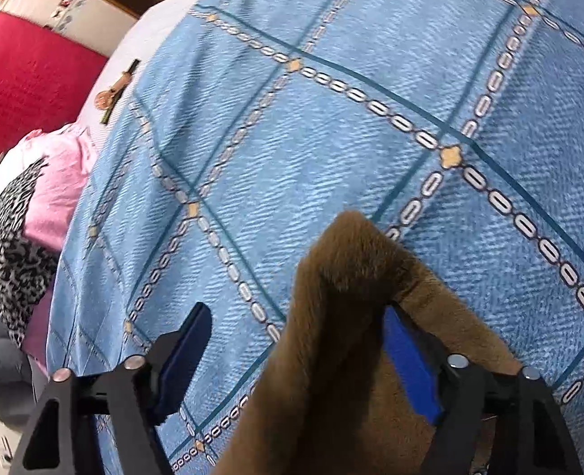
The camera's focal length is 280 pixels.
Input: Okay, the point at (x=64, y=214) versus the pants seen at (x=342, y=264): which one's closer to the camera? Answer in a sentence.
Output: The pants seen at (x=342, y=264) are closer.
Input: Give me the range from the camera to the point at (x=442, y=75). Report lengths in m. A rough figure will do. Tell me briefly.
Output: 0.11 meters or so.
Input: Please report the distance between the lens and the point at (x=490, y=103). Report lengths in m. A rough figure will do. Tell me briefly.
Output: Roughly 0.10 meters from the viewpoint.
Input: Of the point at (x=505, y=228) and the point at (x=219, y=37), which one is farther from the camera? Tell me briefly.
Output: Probably the point at (x=219, y=37).
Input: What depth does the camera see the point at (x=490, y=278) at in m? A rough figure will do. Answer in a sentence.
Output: It's about 0.09 meters away.
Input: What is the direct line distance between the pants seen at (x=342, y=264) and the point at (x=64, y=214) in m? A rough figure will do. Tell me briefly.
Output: approx 0.89 meters
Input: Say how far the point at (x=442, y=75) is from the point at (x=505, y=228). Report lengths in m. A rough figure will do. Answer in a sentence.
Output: I get 0.08 meters.
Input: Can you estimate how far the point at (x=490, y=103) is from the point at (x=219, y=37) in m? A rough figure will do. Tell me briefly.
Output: Just about 0.22 meters.
